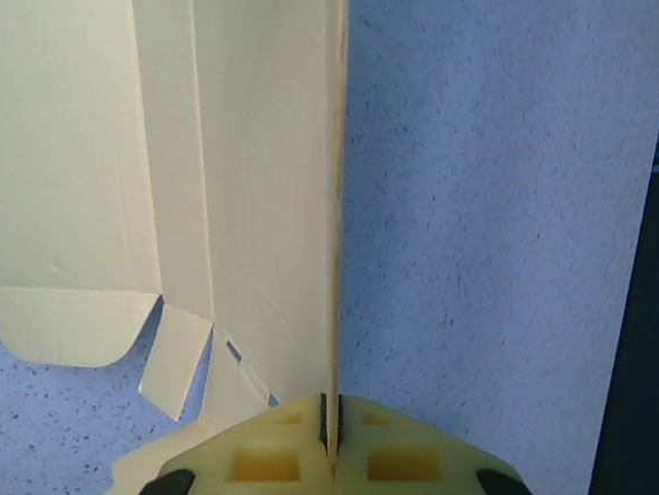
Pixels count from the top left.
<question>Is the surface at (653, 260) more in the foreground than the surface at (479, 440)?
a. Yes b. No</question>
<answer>b</answer>
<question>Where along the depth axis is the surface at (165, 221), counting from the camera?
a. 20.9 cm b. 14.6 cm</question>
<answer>a</answer>
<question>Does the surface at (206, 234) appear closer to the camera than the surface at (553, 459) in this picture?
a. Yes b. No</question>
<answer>a</answer>
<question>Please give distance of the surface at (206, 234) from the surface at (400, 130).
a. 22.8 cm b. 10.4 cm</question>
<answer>a</answer>
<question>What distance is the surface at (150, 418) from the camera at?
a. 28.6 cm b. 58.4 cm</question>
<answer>a</answer>
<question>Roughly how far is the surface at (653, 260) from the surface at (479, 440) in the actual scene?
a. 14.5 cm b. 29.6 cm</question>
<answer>b</answer>
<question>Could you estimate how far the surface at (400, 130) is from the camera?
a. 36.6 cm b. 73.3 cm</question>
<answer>a</answer>
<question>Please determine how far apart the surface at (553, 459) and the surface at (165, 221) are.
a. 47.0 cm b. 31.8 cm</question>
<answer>a</answer>
